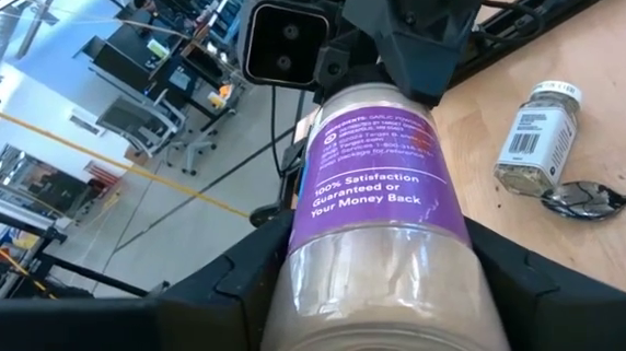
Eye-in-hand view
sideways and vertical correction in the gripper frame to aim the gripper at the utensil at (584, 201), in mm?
201 right; 77 down
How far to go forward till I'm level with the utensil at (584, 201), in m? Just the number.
0.162
